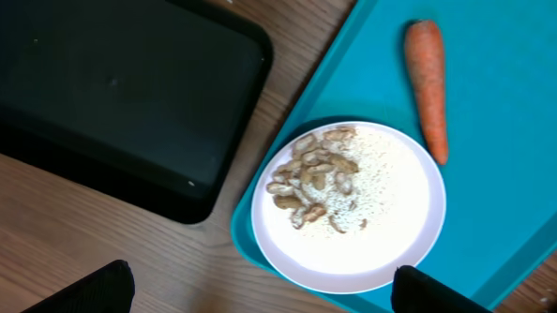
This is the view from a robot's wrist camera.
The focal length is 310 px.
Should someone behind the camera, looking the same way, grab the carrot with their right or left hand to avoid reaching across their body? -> right
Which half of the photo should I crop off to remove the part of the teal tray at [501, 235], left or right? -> right
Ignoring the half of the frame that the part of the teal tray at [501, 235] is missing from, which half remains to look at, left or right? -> right
